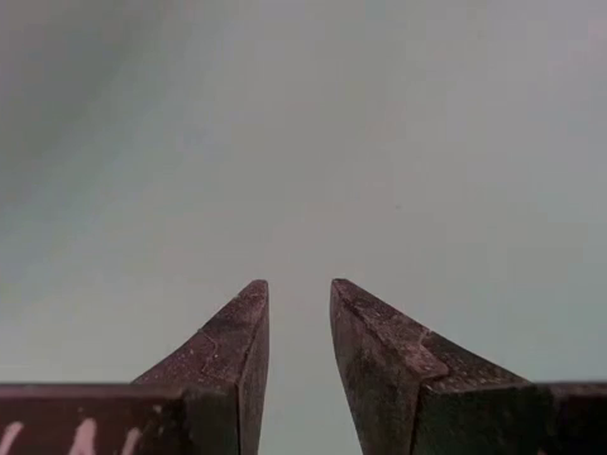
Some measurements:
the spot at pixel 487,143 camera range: 13.7 in
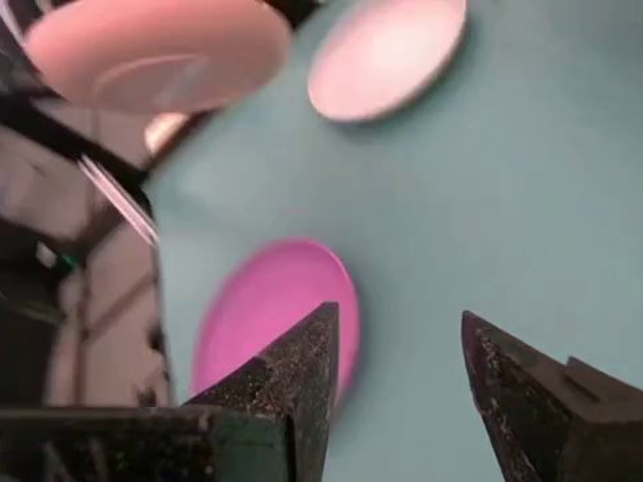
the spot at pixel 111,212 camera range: 29.7 in
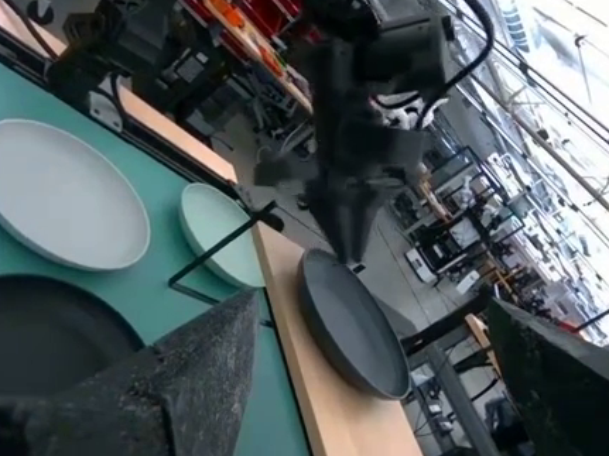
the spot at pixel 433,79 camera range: 15.5 in
